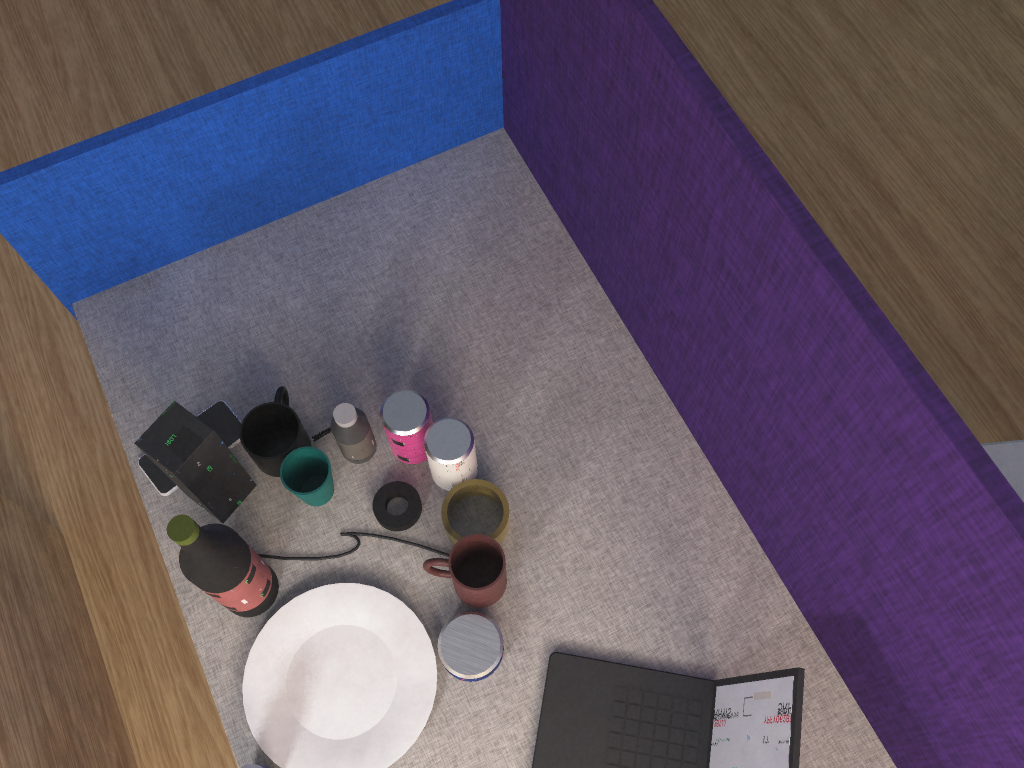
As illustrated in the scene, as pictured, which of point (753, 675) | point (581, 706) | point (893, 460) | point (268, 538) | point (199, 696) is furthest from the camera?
point (199, 696)

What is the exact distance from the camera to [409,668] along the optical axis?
1289 mm

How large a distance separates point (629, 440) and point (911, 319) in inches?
50.38

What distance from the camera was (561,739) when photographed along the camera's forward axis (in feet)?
4.098

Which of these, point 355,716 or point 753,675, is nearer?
point 753,675

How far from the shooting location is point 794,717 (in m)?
1.081

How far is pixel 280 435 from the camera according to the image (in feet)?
4.686

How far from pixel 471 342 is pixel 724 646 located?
562 mm

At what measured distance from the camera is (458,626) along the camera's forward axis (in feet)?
4.215

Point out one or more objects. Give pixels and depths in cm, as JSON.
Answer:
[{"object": "plate", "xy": [340, 679], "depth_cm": 128.9}]

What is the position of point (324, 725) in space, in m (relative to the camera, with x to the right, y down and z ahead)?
(-0.239, 0.435, 1.266)

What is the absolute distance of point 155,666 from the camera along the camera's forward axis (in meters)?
2.083

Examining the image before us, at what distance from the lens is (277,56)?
2750 mm

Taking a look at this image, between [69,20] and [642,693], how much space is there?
2533 millimetres

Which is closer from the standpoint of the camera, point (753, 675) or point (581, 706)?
point (753, 675)

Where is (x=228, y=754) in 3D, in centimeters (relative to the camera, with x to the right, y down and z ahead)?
(-57.4, 75.0, 201.1)

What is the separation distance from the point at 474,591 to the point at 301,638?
25.4cm

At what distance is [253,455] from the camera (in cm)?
134.0
